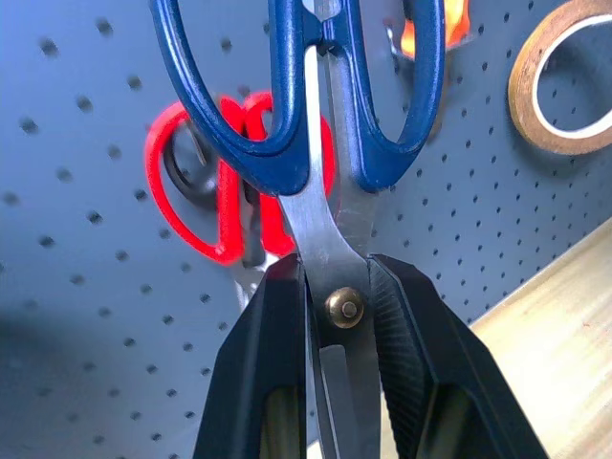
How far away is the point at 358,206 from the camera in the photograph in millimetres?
95

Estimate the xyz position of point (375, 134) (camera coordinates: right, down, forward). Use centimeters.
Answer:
(1.7, -2.4, 9.3)

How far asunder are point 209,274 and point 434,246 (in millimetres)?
171

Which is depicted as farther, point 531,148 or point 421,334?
point 531,148

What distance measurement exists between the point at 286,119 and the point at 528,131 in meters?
0.262

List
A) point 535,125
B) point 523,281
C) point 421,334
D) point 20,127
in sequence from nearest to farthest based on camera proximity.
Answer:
point 421,334 → point 20,127 → point 535,125 → point 523,281

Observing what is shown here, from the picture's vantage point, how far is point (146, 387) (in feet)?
0.767

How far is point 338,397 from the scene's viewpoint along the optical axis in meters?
0.092

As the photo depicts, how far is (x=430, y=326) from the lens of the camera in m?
0.069

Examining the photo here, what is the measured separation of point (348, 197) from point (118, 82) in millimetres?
139

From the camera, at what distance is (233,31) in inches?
7.30

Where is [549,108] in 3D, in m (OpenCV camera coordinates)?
(0.193, -0.097, 0.297)

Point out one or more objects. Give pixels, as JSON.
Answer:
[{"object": "red-handled scissors", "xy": [206, 206]}]

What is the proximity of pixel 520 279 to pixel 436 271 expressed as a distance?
0.382 ft

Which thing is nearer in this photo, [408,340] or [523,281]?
[408,340]

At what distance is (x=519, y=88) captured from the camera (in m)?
0.262

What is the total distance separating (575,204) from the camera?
0.361m

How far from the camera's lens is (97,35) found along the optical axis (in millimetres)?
162
